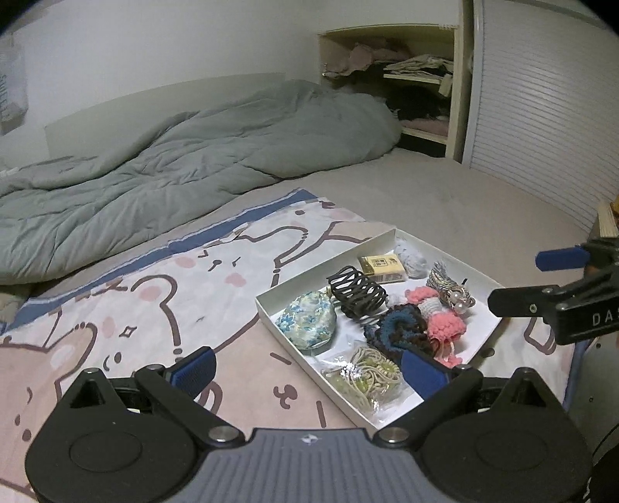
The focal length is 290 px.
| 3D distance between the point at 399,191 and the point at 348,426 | 74.0 cm. |
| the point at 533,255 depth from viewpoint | 56.8 cm. |
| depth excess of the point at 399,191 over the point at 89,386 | 77.0 cm. |
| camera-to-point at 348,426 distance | 30.8 cm. |
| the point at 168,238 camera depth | 68.0 cm. |
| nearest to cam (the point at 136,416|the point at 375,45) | The point at 136,416. |
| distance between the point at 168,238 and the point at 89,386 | 68.9 cm. |
